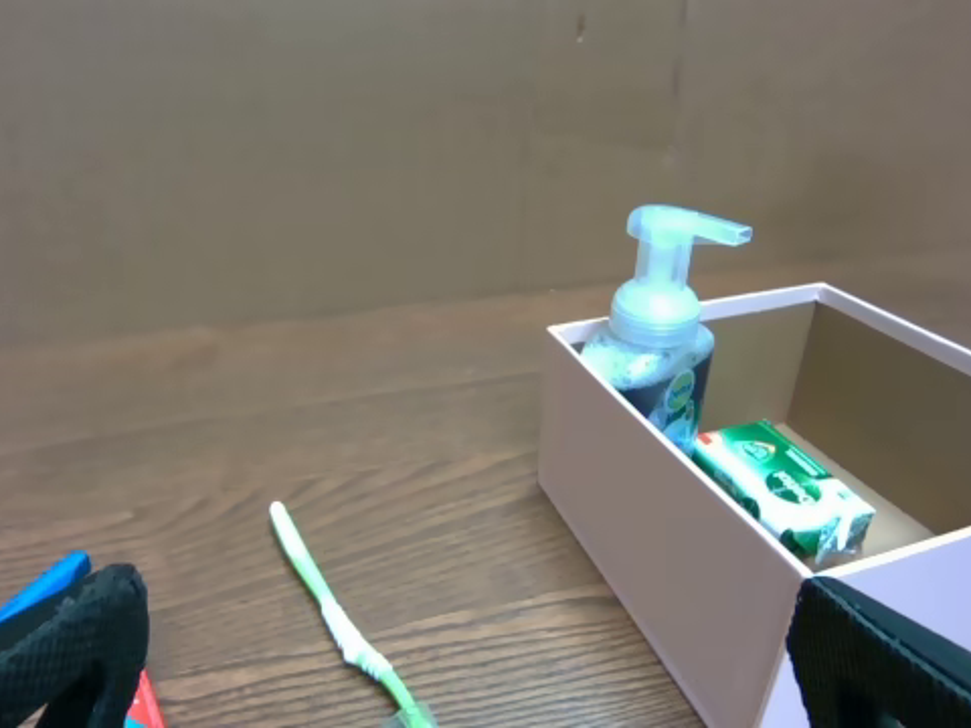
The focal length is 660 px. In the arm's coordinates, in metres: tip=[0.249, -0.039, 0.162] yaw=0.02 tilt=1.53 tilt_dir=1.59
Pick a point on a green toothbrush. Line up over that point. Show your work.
Green toothbrush: at (361, 656)
Going straight down, the gripper lands: below the picture
Offset right in the picture ≈ -0.046 m
Offset up in the picture ≈ 0.117 m
Picture right, in the arm's axes = (cos(yaw), sin(yaw)) = (cos(0.02), sin(0.02)) = (1.000, 0.020)
Picture up, in the arm's axes = (-sin(yaw), cos(yaw)) = (-0.020, 1.000)
Move = offset right · picture right + offset up · picture up = -0.046 · (1.000, 0.020) + 0.117 · (-0.020, 1.000) = (-0.048, 0.116) m
Target = tip + move = (0.249, -0.039) + (-0.048, 0.116) = (0.201, 0.077) m
Length of the move = √((-0.048)² + 0.116²) = 0.126 m
Lined up before moving (within 0.02 m)? 0.126 ≥ 0.02, so no
